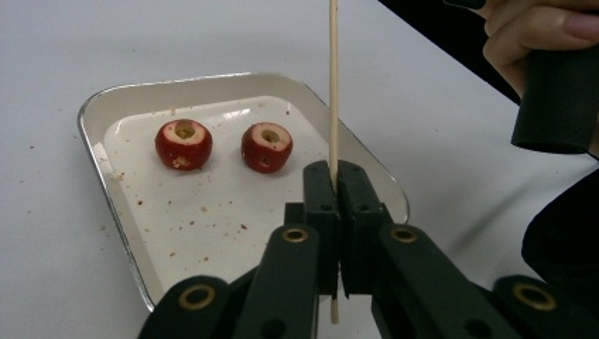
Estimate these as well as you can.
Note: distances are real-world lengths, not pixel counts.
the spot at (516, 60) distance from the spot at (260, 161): 0.130 metres.
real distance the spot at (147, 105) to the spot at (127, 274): 0.104 metres.
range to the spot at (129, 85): 0.176 metres.
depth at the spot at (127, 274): 0.129 metres.
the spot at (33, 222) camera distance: 0.131 metres.
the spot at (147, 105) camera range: 0.187 metres.
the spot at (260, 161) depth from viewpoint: 0.176 metres.
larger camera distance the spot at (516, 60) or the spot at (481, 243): The spot at (481, 243).
